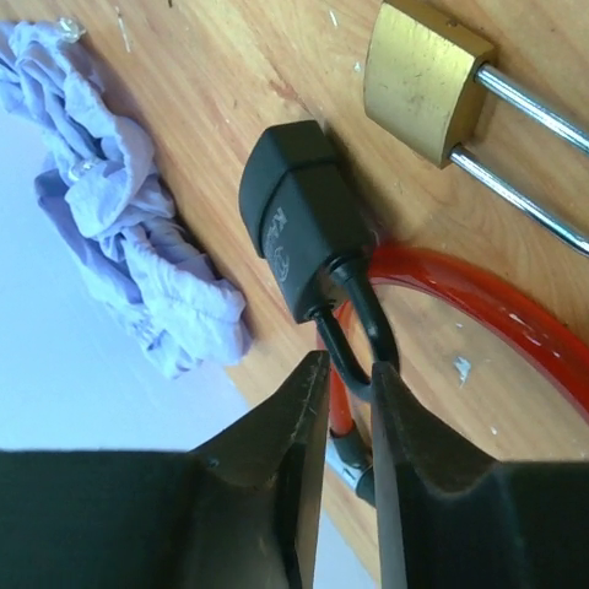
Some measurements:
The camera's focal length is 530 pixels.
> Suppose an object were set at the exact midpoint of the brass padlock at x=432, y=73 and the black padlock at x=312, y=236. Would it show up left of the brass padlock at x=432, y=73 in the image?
Yes
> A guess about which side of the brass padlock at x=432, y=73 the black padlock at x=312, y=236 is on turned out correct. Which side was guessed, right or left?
Left
